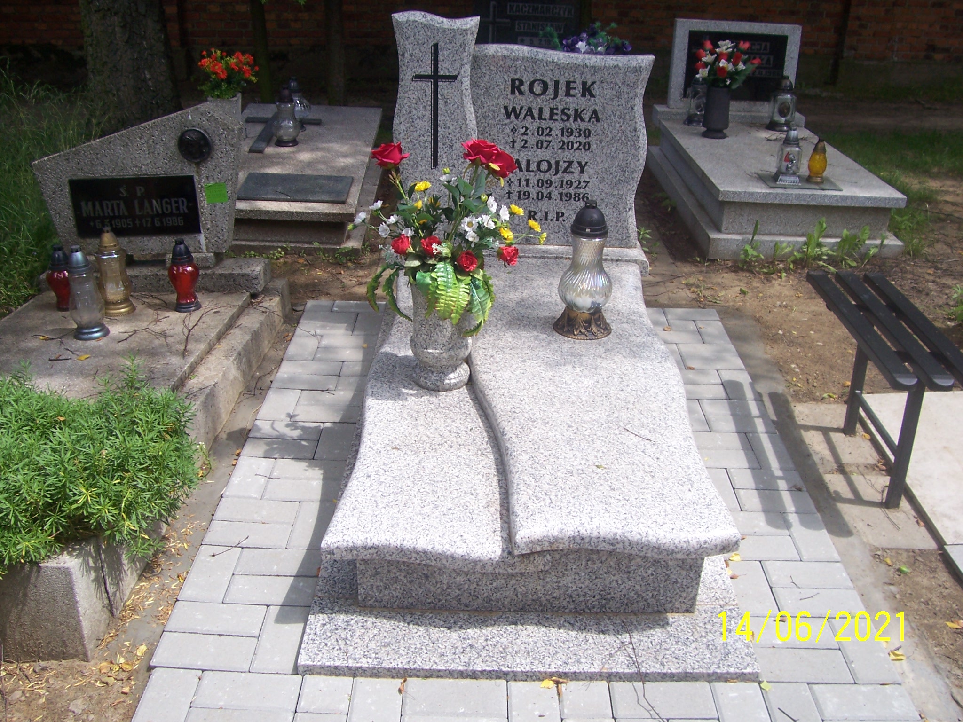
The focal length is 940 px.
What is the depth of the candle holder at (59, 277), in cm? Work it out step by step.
Edge pixels: (55, 244), (59, 310)
True size ≈ 21.3 cm
Apparent size = sqrt((59 - 55)^2 + (310 - 244)^2) = 66 px
Depth = focal length * true size / apparent size = 940 * 21.3 / 66 = 303.4 cm
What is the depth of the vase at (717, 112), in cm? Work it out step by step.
Edge pixels: (720, 87), (714, 139)
True size ≈ 26.6 cm
Apparent size = sqrt((720 - 714)^2 + (139 - 87)^2) = 52 px
Depth = focal length * true size / apparent size = 940 * 26.6 / 52 = 480.8 cm
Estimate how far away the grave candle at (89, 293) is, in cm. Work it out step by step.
Edge pixels: (76, 245), (92, 339)
True size ≈ 29.7 cm
Apparent size = sqrt((92 - 76)^2 + (339 - 245)^2) = 95 px
Depth = focal length * true size / apparent size = 940 * 29.7 / 95 = 293.9 cm
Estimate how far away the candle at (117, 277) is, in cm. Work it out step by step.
Edge pixels: (104, 226), (120, 315)
True size ≈ 28.9 cm
Apparent size = sqrt((120 - 104)^2 + (315 - 226)^2) = 90 px
Depth = focal length * true size / apparent size = 940 * 28.9 / 90 = 301.8 cm
